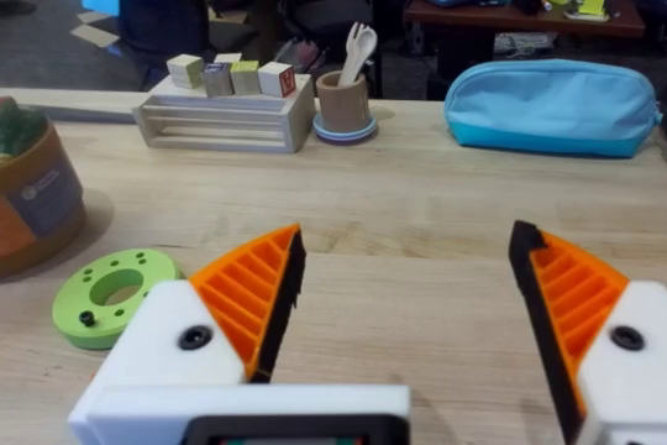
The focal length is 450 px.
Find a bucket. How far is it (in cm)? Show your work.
Pixel: (32, 186)
Endpoints: (43, 120), (43, 261)
Apparent size = 261 − 120 = 141 px
Real size ≈ 12.2 cm
Distance from the camera = focal length × real size / apparent size = 450 × 12.2 / 141 = 38.9 cm
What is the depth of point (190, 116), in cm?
54.1
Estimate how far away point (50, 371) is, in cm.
31.4
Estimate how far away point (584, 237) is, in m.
0.42
